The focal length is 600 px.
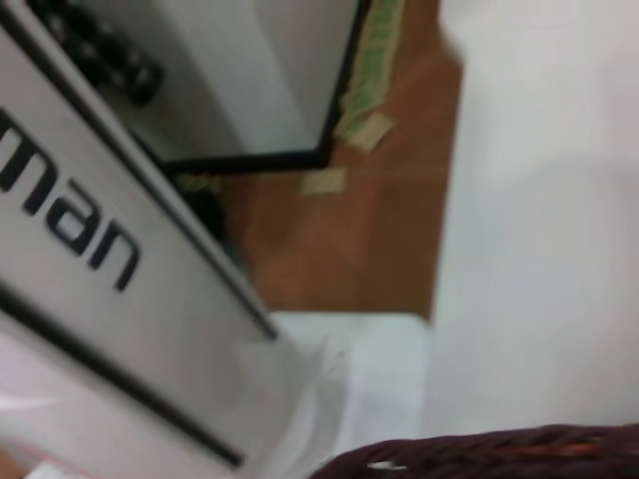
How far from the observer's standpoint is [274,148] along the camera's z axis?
62.96 inches

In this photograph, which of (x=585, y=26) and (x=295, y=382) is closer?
(x=585, y=26)

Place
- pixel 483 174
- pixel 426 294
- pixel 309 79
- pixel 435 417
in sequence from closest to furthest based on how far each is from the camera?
pixel 435 417, pixel 483 174, pixel 426 294, pixel 309 79

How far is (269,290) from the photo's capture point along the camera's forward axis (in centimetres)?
140.1

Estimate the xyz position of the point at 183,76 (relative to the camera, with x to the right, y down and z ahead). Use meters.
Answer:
(-0.334, -0.384, 1.418)

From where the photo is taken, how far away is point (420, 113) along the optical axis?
153.5 centimetres

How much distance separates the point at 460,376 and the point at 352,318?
0.682 metres

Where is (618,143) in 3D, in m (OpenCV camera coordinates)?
(0.158, -0.053, 0.331)

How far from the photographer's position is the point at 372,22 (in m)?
1.805

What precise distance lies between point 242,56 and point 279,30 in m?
0.100

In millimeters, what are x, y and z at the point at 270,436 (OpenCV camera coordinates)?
(-74, 257, 797)

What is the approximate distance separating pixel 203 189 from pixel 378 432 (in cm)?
99.1

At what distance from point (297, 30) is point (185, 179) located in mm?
570

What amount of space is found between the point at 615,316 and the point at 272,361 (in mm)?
571

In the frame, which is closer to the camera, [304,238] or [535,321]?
[535,321]

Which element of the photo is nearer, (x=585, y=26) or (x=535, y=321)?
(x=535, y=321)

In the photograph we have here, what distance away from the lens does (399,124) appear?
1.540 meters

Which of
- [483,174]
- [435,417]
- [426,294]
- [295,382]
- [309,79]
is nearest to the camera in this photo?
[435,417]

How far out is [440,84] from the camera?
5.147ft

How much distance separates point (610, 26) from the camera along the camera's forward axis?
0.380 metres

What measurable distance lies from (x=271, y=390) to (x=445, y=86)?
1.035 meters

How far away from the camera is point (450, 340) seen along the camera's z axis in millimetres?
301

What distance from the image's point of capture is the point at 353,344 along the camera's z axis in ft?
3.076
